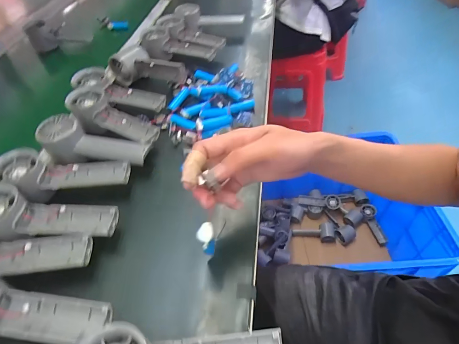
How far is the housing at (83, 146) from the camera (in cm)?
40.3
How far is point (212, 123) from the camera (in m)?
0.43
